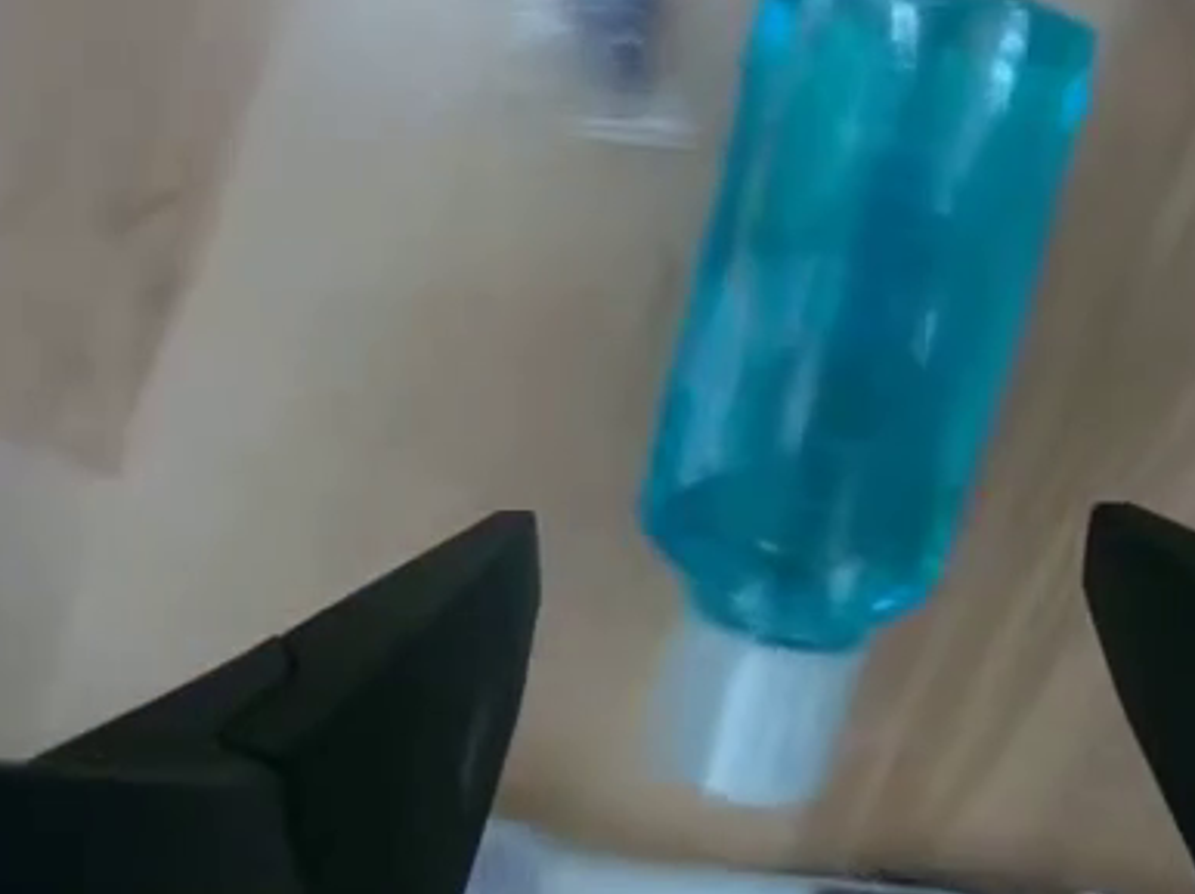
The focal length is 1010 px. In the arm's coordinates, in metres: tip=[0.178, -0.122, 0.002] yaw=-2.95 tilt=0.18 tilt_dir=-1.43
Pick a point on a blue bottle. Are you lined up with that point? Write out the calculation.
Blue bottle: at (868, 301)
Spot straight below the gripper: (826, 533)
Error right in the picture: about 0.003 m
Error up in the picture: about 0.026 m
Picture right, in the arm's axes = (cos(yaw), sin(yaw)) = (cos(-2.95), sin(-2.95)) = (-0.982, -0.190)
Picture up, in the arm's axes = (-sin(yaw), cos(yaw)) = (0.190, -0.982)
Move = error right * picture right + error up * picture up = 0.003 * (-0.982, -0.190) + 0.026 * (0.190, -0.982) = (0.002, -0.026) m
Target = tip + move = (0.178, -0.122) + (0.002, -0.026) = (0.180, -0.148) m
Length of the move = sqrt(0.002^2 + (-0.026)^2) = 0.026 m
Lined up (within 0.02 m)? 0.026 >= 0.02, so no
